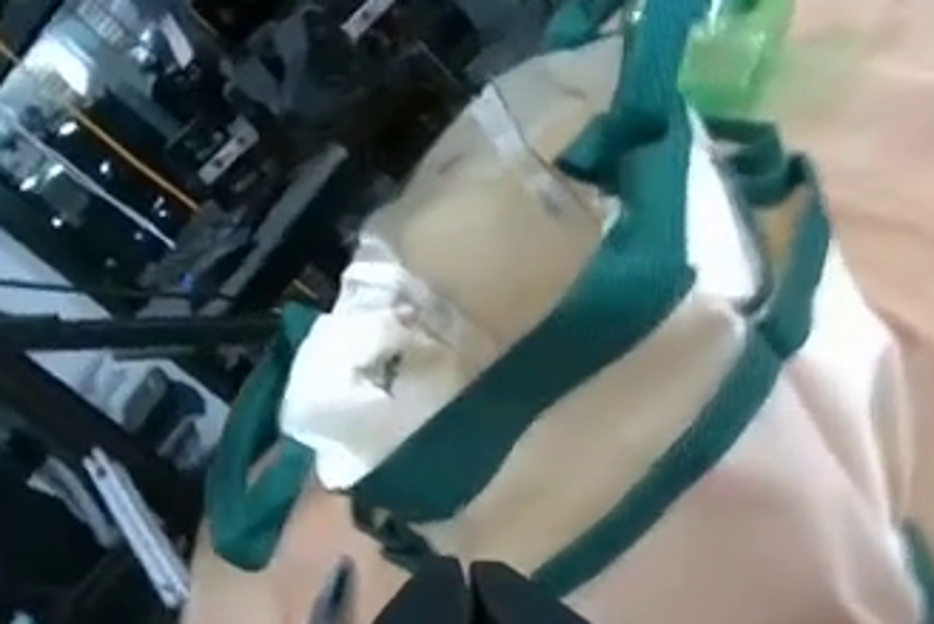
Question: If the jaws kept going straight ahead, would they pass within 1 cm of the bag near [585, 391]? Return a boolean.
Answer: false

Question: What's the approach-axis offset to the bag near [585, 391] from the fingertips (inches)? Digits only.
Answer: 3.5

